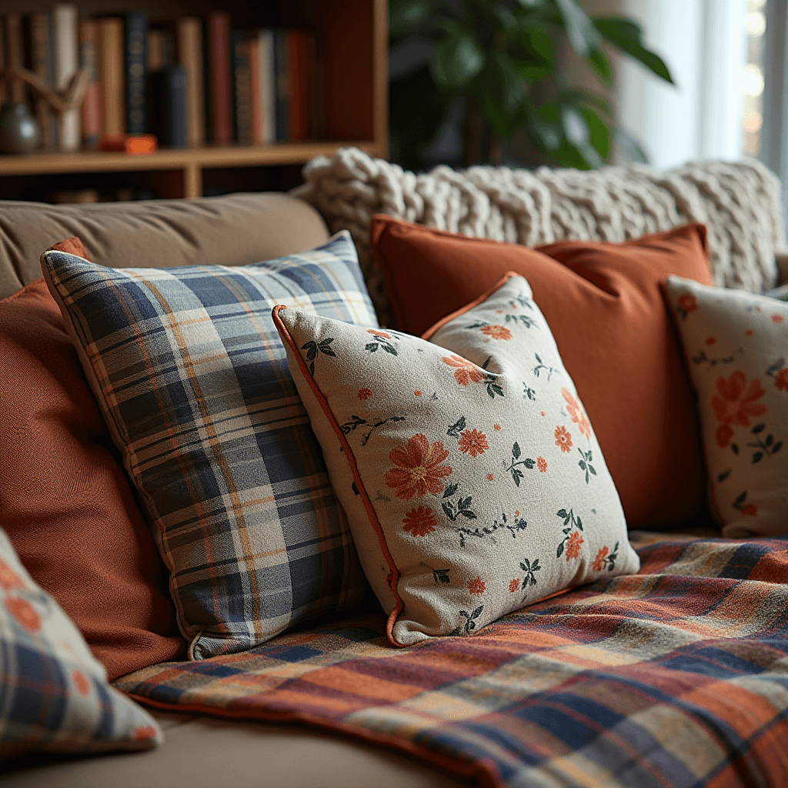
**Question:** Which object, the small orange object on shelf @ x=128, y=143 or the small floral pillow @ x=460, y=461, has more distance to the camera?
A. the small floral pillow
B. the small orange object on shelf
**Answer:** B.

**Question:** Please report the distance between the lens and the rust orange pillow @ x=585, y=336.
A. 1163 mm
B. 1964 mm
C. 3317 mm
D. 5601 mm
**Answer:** B.

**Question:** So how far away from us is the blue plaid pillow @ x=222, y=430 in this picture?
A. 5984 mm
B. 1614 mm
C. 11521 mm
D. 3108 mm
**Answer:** B.

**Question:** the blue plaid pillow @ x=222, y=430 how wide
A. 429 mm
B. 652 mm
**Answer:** A.

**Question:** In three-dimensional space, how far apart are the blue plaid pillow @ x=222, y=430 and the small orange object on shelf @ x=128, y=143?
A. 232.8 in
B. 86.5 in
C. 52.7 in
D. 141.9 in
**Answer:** C.

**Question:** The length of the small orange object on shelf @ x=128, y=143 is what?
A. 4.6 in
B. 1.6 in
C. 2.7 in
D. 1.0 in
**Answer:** A.

